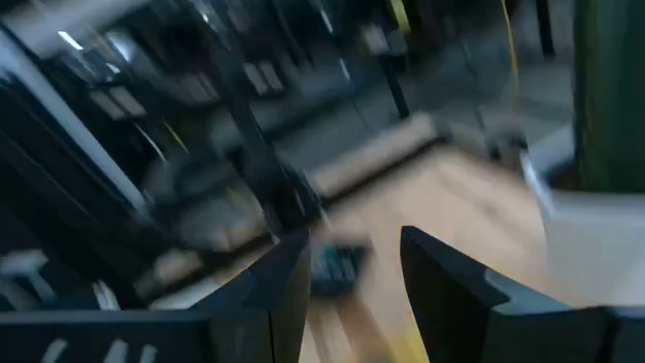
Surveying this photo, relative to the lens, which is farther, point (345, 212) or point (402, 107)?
point (402, 107)

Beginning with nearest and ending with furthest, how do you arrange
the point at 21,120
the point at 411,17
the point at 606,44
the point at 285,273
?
the point at 285,273 → the point at 606,44 → the point at 411,17 → the point at 21,120

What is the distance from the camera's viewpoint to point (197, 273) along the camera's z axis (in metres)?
0.667

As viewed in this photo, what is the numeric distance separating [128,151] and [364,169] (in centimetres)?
315.5

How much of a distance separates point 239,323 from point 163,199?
3.282 feet

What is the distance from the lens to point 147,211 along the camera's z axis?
92.0 cm

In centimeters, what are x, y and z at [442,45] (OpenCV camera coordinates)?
(126.4, -142.6, 344.7)

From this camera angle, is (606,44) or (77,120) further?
(77,120)

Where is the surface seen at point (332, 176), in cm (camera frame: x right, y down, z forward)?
(2.3, -1.1, 76.9)

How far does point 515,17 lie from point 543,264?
155.66 inches

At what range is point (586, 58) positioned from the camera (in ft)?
0.835

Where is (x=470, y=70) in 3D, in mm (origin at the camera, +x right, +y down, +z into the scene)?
(1407, -1054, 3111)

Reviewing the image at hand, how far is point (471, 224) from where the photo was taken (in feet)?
1.605

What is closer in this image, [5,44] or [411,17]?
[411,17]

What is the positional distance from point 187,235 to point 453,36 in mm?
3582

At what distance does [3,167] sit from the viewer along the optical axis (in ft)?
1.641

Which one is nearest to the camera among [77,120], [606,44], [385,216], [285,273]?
[285,273]

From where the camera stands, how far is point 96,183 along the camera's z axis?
280.4cm

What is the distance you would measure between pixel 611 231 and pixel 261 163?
49.7 centimetres

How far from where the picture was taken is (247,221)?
2.522 feet

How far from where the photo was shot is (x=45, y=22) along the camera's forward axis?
260.8 centimetres

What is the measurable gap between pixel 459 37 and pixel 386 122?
131.1 cm

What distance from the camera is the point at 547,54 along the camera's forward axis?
2.713 meters
